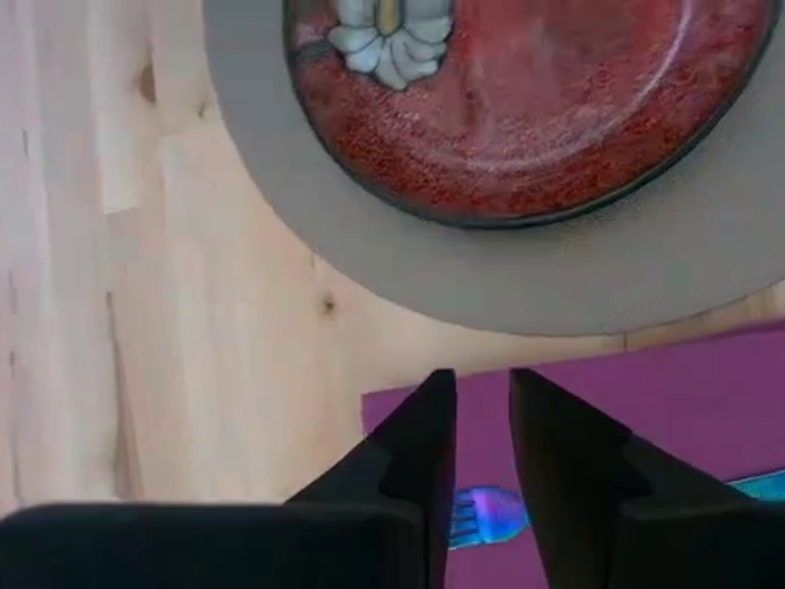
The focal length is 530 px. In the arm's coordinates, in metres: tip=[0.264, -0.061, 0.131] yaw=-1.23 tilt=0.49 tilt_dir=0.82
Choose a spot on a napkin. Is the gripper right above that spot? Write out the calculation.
Napkin: pixel (758, 411)
Going straight down, the gripper lands at: (530, 365)
Offset right in the image ≈ 0.091 m
Offset up in the image ≈ -0.018 m
Image right, in the arm's axes = (cos(yaw), sin(yaw)) = (cos(-1.23), sin(-1.23)) = (0.334, -0.942)
Image up, in the arm's axes = (-sin(yaw), cos(yaw)) = (0.942, 0.334)
Move = offset right × image right + offset up × image up = 0.091 × (0.334, -0.942) + (-0.018) × (0.942, 0.334) = (0.013, -0.092) m
Goal = tip + move = (0.264, -0.061) + (0.013, -0.092) = (0.277, -0.153) m
Length of the move = √(0.013² + (-0.092)²) = 0.093 m
Lined up (within 0.02 m)? 0.093 ≥ 0.02, so no
